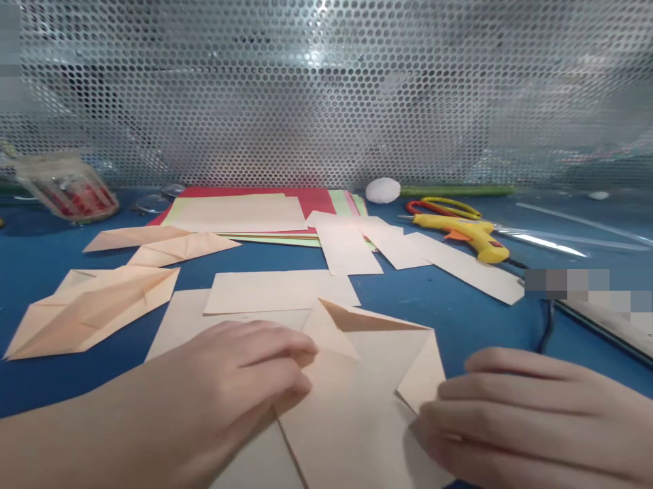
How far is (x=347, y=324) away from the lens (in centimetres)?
19.3

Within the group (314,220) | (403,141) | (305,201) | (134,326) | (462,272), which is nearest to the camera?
(134,326)

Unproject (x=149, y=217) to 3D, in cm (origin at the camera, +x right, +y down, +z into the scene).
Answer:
(-29.4, -6.1, 31.9)

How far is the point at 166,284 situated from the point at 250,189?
0.309m

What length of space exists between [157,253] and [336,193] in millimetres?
353

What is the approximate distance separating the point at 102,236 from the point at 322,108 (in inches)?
18.95

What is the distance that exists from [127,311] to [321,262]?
20.6cm

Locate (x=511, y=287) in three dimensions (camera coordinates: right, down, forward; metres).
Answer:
(0.197, 0.062, 0.272)

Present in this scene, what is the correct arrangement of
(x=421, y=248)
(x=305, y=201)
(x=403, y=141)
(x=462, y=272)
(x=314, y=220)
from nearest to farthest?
(x=462, y=272) < (x=421, y=248) < (x=314, y=220) < (x=305, y=201) < (x=403, y=141)

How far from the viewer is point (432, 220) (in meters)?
0.361

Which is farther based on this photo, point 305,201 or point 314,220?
point 305,201

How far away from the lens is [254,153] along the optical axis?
0.476m

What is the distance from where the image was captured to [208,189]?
41.3 cm

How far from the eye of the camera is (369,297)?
23.0 centimetres

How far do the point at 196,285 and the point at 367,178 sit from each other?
1.639 ft

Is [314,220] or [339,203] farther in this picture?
[339,203]

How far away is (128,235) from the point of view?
0.230 meters

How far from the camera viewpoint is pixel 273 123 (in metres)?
0.439

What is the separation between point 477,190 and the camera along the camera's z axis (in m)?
0.495

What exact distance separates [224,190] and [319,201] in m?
0.199

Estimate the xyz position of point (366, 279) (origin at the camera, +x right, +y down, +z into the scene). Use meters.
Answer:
(0.044, 0.052, 0.255)

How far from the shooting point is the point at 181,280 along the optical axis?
0.215m
